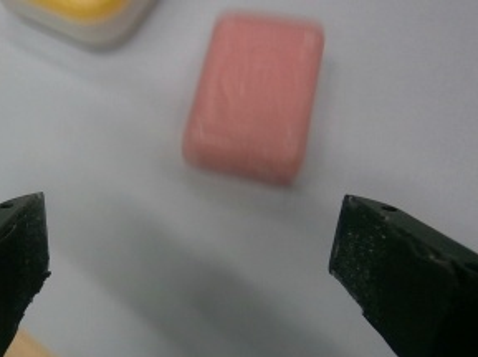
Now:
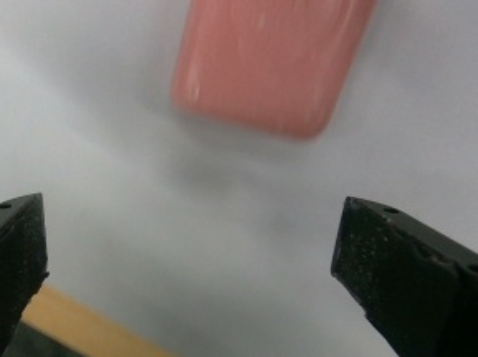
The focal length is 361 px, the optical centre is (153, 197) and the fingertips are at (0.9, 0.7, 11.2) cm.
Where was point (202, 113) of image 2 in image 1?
[206, 151]
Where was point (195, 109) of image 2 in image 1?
[201, 149]
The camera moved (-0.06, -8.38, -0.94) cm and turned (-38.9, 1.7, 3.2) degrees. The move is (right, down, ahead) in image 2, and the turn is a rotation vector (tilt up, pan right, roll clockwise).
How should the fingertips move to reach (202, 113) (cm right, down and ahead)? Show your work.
Same point in image 1: (206, 151)
Lens distortion: small
Without the rotation = (206, 151) rotated by (38.9, -1.7, -3.2) degrees = (202, -182)
Disparity in y = -182 − 113 = -295 px
Pixels from centre = -182 − 197 = -379 px
Depth = (focal length × move down − pixels from centre × move ahead) / disparity = (361 × (-8.38) − (-379) × (-0.94)) / (-295) = (-3025.18 − 356.26) / (-295) = -3381.44 / (-295) = 11.5 cm
Right of the camera = (x − centre x) × depth / focal length = (202 − 153) × 11.5 / 361 = 1.6 cm
Down from the camera = (y − centre y) × depth / focal length = (113 − 197) × 11.5 / 361 = -2.7 cm
From the fingertips = (right, down, depth) − fingertips = (1.6, -2.7, 11.5) − (0.9, 0.7, 11.2) = (0.7, -3.4, 0.3) cm
Between the fingers? no
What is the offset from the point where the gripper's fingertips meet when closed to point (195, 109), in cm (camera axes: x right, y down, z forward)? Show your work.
Same point in image 1: (201, 149)
Lens distortion: small
Without the rotation = (201, 149) rotated by (38.9, -1.7, -3.2) degrees = (195, -186)
Disparity in y = -186 − 109 = -295 px
Pixels from centre = -186 − 197 = -383 px
Depth = (focal length × move down − pixels from centre × move ahead) / disparity = (361 × (-8.38) − (-383) × (-0.94)) / (-295) = (-3025.18 − 360.02) / (-295) = -3385.2 / (-295) = 11.5 cm
Right of the camera = (x − centre x) × depth / focal length = (195 − 153) × 11.5 / 361 = 1.3 cm
Down from the camera = (y − centre y) × depth / focal length = (109 − 197) × 11.5 / 361 = -2.8 cm
From the fingertips = (right, down, depth) − fingertips = (1.3, -2.8, 11.5) − (0.9, 0.7, 11.2) = (0.4, -3.5, 0.3) cm
Between the fingers? no
